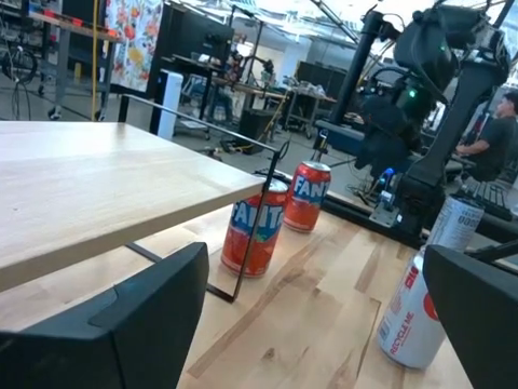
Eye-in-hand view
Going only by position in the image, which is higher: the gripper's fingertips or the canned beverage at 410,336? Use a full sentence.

In the image, the gripper's fingertips appear higher than the canned beverage at 410,336.

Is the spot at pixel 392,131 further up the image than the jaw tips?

Yes.

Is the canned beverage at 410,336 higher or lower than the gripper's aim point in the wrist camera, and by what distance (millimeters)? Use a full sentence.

From the hand camera's perspective, the canned beverage at 410,336 is offset from the gripper centerline by 206mm down.

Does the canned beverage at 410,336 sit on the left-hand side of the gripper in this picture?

no

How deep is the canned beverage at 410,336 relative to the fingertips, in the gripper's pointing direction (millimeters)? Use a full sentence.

The fingertips would draw even with the canned beverage at 410,336 after a forward move of 198mm.

